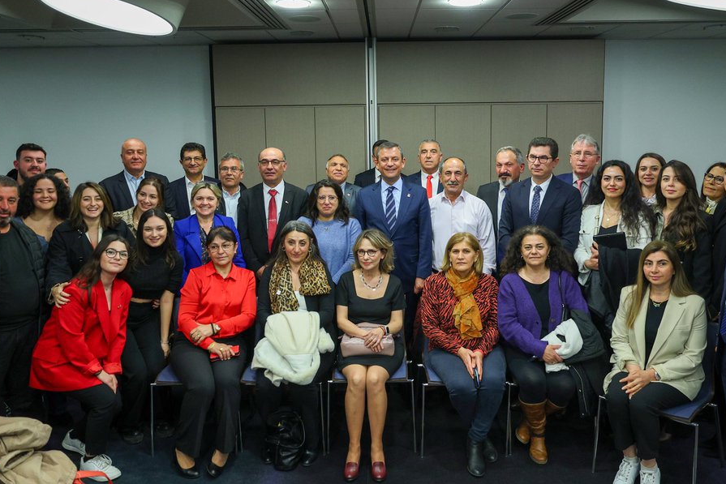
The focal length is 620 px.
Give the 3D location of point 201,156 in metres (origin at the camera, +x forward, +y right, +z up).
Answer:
(5.14, -1.33, 0.70)

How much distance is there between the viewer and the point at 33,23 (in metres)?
5.93

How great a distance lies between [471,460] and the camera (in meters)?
3.55

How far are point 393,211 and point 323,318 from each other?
42.6 inches

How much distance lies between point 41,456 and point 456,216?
299cm

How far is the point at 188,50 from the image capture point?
7416mm

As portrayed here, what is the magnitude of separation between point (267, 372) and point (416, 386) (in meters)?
1.31

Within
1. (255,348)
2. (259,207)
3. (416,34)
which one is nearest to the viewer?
(255,348)

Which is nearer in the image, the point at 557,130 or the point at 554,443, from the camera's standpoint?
the point at 554,443

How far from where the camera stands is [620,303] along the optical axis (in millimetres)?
3560

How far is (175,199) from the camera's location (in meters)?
5.25

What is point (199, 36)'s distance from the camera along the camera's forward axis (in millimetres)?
6824

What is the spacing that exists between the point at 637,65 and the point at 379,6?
12.0 ft

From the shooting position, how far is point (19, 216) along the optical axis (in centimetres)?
402

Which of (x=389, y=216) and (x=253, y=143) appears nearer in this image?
(x=389, y=216)

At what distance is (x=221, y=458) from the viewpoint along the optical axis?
140 inches

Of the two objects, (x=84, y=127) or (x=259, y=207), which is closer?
(x=259, y=207)

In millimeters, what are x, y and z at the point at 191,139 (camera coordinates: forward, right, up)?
(7529, -2079, 1234)

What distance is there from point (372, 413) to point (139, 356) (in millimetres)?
1482

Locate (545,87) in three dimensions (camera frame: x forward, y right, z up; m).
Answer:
(7.24, 2.11, 1.79)

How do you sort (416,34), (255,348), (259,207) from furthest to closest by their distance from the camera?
(416,34) > (259,207) > (255,348)

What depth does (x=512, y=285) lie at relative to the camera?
373cm

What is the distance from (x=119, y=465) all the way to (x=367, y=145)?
185 inches
